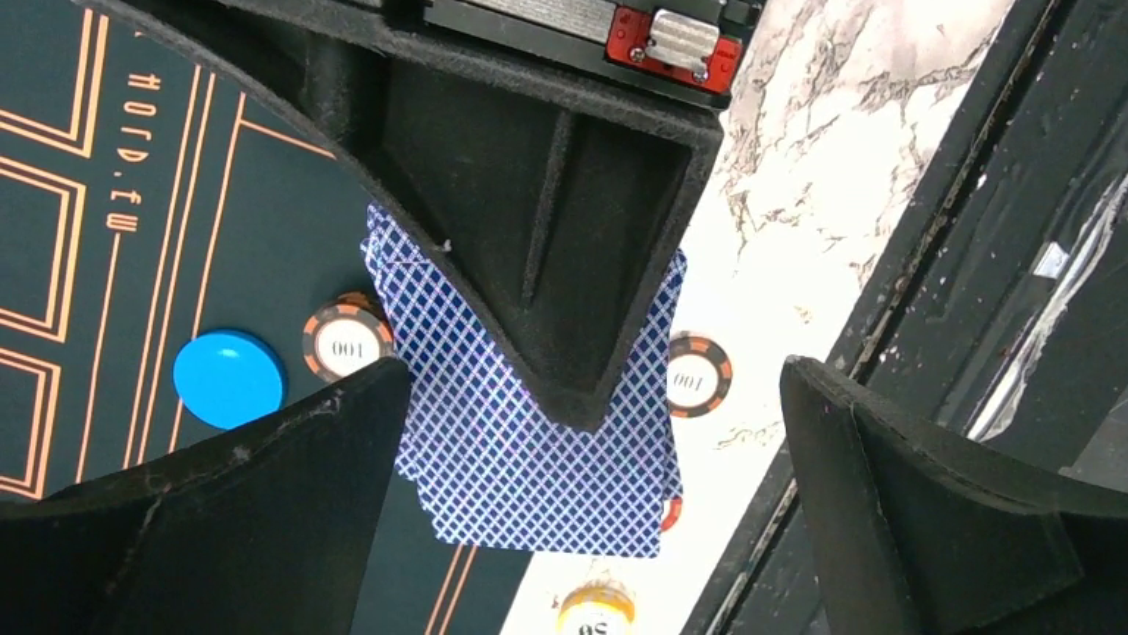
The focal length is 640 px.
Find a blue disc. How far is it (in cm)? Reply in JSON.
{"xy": [226, 366], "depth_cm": 29.4}
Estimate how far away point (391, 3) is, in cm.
9.0
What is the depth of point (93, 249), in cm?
28.2
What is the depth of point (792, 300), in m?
0.30
